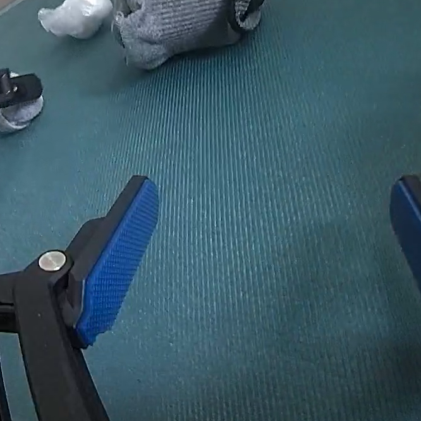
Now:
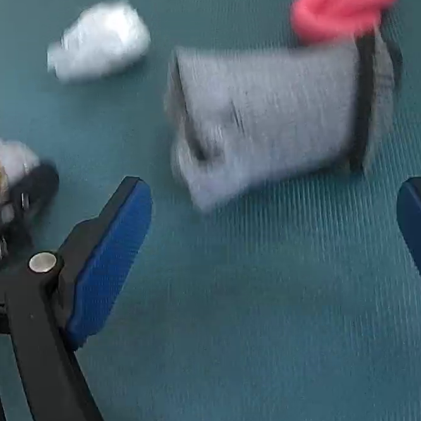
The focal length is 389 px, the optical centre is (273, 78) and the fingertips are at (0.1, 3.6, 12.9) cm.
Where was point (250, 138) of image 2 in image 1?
out of view
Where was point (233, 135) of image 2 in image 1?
out of view
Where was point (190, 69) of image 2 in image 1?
out of view
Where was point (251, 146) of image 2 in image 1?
[161, 5]
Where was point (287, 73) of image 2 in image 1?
out of view
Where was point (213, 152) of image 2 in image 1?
[136, 6]
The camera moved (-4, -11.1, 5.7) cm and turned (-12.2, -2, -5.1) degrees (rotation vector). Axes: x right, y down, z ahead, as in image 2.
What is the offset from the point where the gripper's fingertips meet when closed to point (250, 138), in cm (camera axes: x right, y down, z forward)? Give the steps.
Match in image 1: out of view, so can't triangulate
Estimated depth ≈ 13.2 cm
Right of the camera = (x - centre x) * depth / focal length = (250 - 273) * 13.2 / 389 = -0.8 cm
Down from the camera = (y - centre y) * depth / focal length = (138 - 78) * 13.2 / 389 = 2.0 cm
Offset = (right, down, depth) - fingertips = (-0.8, 2.0, 13.2) - (0.1, 3.6, 12.9) = (-0.9, -1.6, 0.3) cm
Is that point where the fingertips would close? maybe
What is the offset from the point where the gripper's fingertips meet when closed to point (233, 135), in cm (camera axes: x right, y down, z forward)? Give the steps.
Match in image 1: out of view, so can't triangulate
Estimated depth ≈ 13.1 cm
Right of the camera = (x - centre x) * depth / focal length = (233 - 273) * 13.1 / 389 = -1.3 cm
Down from the camera = (y - centre y) * depth / focal length = (135 - 78) * 13.1 / 389 = 1.9 cm
Offset = (right, down, depth) - fingertips = (-1.3, 1.9, 13.1) - (0.1, 3.6, 12.9) = (-1.4, -1.7, 0.2) cm
Is that point where the fingertips would close? maybe
